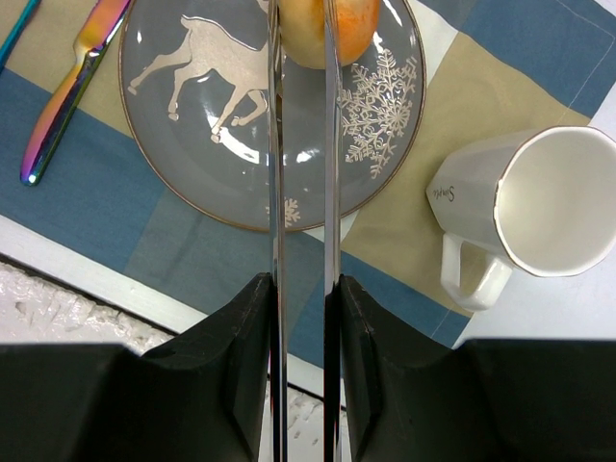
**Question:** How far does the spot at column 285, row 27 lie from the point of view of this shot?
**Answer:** 19.7 cm

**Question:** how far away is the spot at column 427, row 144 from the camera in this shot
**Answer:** 29.9 cm

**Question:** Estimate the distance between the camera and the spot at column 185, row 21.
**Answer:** 25.7 cm

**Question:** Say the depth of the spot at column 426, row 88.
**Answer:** 29.2 cm

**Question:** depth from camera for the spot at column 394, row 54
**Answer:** 27.6 cm

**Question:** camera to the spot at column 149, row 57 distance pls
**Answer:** 25.6 cm

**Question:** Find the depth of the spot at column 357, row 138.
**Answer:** 28.5 cm

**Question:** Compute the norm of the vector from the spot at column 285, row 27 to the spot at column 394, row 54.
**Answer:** 11.2 cm

